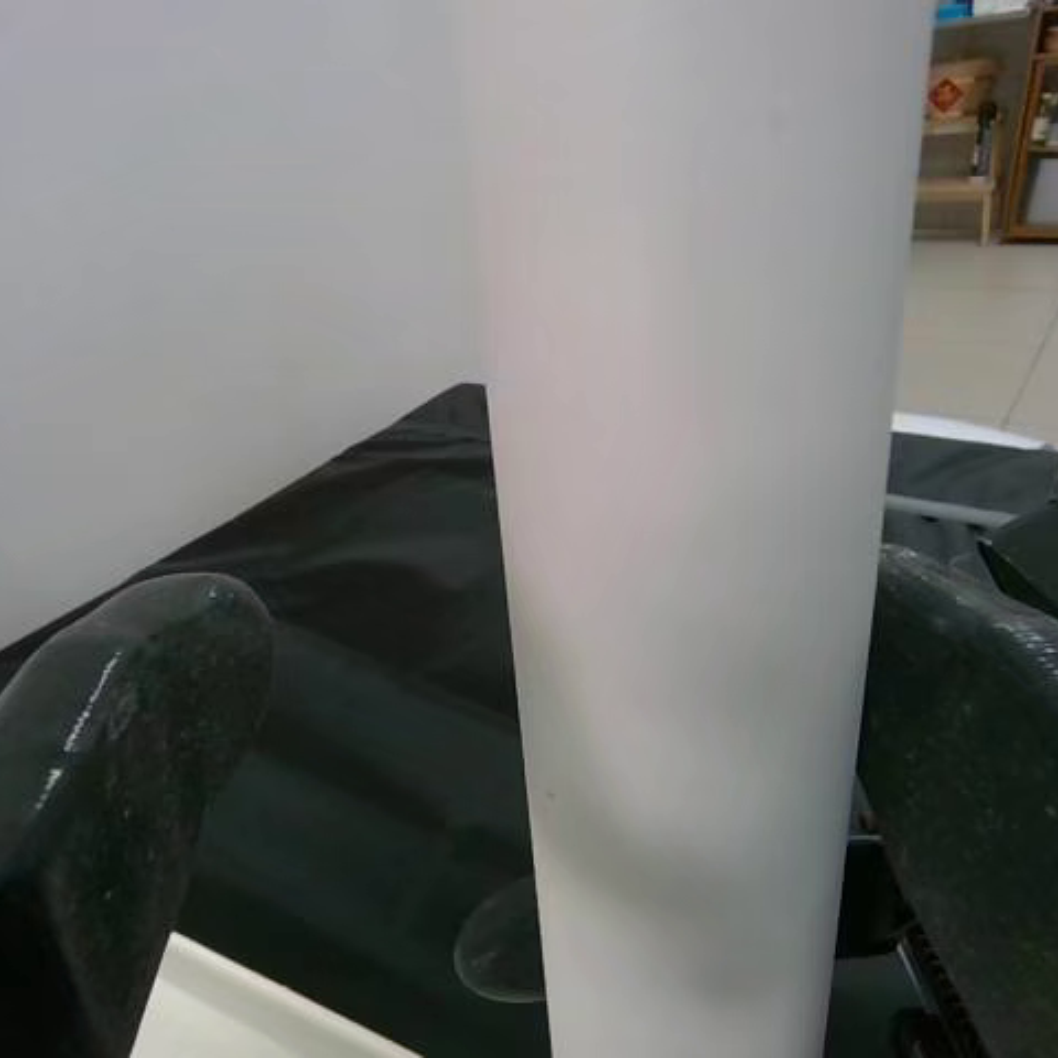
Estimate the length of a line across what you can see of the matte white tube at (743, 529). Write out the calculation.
Physical span ≈ 3.2 cm
Endpoints: (503, 529), (878, 529)
Apparent span = 878 − 503 = 375 px
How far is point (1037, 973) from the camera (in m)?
0.06
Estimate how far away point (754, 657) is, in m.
0.07
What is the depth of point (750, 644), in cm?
7.3
